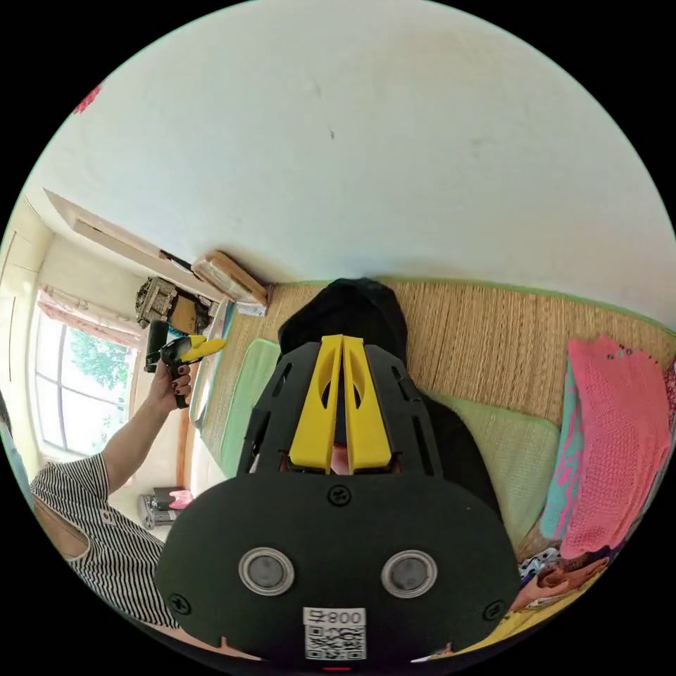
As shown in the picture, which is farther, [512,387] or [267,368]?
[267,368]

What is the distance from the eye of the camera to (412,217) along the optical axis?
0.843 feet

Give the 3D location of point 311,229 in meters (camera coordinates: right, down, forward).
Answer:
(-0.058, -0.234, 0.365)

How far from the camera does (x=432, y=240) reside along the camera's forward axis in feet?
0.954

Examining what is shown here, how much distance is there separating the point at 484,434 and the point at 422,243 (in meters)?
0.368

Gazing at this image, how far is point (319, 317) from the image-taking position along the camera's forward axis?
1.639ft

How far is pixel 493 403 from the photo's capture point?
293 mm

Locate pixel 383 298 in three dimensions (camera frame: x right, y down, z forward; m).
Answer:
(0.092, -0.095, 0.407)

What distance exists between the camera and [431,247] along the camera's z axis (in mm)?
311

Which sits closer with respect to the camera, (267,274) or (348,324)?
(348,324)

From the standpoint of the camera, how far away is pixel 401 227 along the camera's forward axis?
0.949 feet

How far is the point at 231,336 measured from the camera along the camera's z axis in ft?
3.044

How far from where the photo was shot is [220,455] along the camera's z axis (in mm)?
759

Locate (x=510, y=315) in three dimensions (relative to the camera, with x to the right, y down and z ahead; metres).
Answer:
(0.339, -0.055, 0.304)

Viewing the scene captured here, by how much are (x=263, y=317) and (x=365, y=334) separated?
1.661 ft

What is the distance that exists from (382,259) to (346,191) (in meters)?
0.186

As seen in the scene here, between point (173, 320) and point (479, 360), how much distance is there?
2494 millimetres

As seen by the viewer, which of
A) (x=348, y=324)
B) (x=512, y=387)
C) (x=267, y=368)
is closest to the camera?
(x=512, y=387)

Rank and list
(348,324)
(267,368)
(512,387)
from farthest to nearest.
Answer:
1. (267,368)
2. (348,324)
3. (512,387)

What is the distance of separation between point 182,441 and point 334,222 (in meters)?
3.875

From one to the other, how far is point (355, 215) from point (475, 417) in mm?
421

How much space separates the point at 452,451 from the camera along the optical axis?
30.0cm
